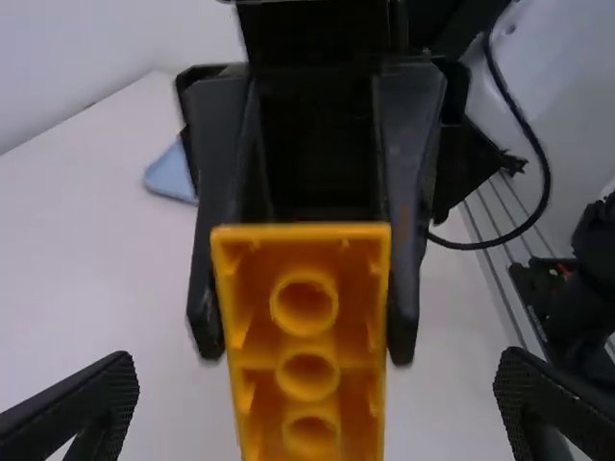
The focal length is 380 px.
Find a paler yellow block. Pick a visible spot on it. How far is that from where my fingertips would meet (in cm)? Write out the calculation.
Where the fingertips would meet: at (317, 370), depth ≈ 9.5 cm
Paler yellow block: at (302, 287), depth ≈ 7.3 cm
Forward = object depth − fingertip depth = 7.3 − 9.5 = -2.2 cm
Right of the fingertips ≈ -0.3 cm
Down from the fingertips ≈ -2.4 cm
Straight-line distance = √(forward² + right² + down²) = √((-2.2)² + (-0.3)² + (-2.4)²) = 3.3 cm
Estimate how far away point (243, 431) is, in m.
0.075
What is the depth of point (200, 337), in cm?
7.2
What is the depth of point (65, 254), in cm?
38.1
